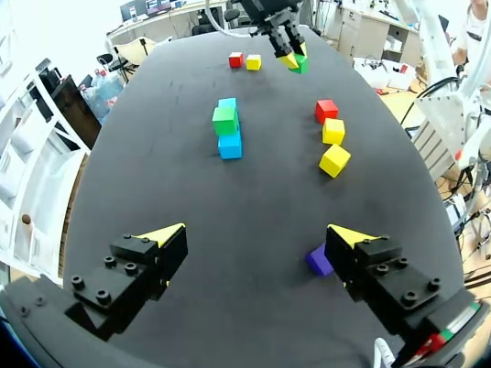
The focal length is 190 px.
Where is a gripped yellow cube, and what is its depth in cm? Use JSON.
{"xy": [253, 60], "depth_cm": 42.9}
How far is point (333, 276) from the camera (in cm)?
18.3
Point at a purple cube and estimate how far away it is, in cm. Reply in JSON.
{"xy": [316, 258], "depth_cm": 17.3}
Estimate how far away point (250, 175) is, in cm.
27.2
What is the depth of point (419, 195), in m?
0.23
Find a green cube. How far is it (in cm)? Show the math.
Position in the image: (224, 118)
Edges: (224, 107), (224, 135)
Size in pixels = 135 - 107 = 28 px
Physical size ~ 4.0 cm
Depth = focal length * physical size / size in pixels = 190 * 4.0 / 28 = 27.1 cm
